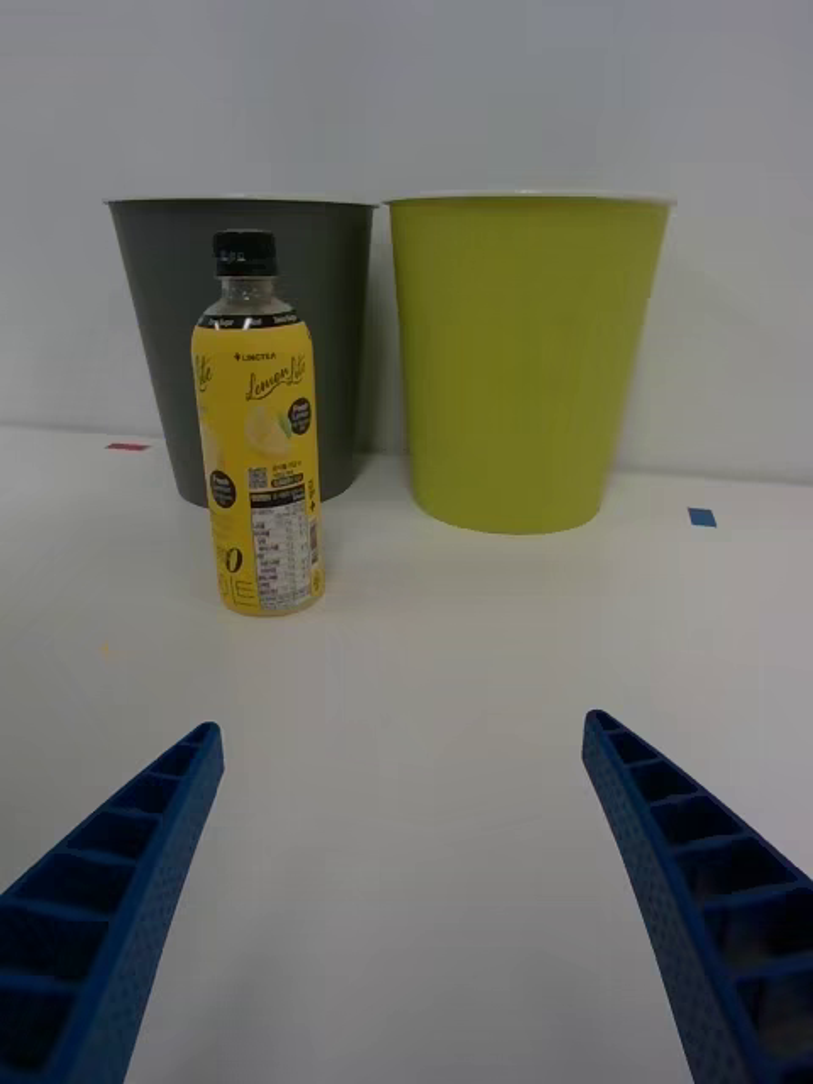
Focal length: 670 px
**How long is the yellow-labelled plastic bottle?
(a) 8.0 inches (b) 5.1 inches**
a

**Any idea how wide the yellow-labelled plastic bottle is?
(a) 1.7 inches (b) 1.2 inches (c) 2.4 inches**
c

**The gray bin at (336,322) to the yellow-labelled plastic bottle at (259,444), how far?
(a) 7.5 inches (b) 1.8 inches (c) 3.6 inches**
a

